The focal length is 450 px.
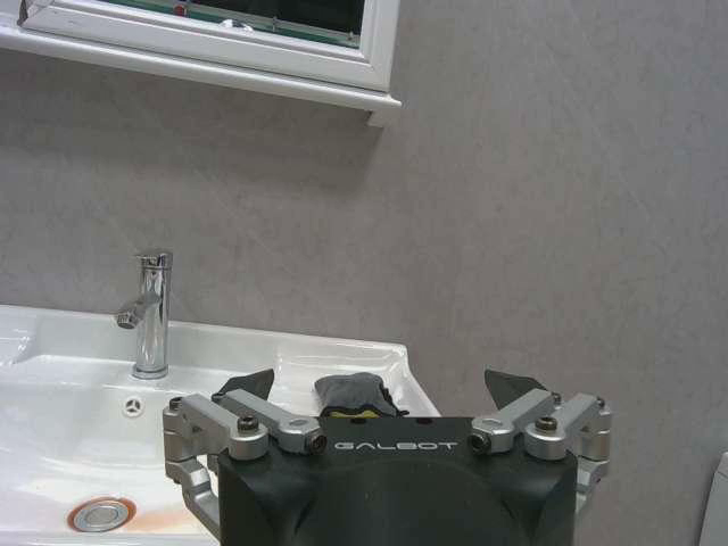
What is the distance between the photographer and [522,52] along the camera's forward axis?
0.76 metres

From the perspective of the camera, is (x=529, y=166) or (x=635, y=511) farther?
(x=635, y=511)

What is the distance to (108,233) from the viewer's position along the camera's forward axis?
0.70 meters

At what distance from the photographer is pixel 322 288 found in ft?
2.49

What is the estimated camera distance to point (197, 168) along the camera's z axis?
0.71 m

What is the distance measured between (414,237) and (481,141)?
20.2 centimetres

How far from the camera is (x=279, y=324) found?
0.76 meters

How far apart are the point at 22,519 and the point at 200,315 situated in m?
0.34

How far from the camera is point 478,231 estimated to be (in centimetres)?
78.2

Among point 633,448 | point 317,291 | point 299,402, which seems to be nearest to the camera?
point 299,402

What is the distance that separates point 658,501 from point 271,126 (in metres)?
1.04

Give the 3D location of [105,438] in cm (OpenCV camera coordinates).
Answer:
(-34.6, 22.3, 60.0)

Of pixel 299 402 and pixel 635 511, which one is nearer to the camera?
pixel 299 402

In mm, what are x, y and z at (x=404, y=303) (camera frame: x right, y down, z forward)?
(81, 49, 780)

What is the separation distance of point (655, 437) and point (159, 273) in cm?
96.5

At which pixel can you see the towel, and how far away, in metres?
[355, 394], 0.576 metres

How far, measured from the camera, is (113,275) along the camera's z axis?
713 mm

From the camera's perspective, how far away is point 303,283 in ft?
2.47
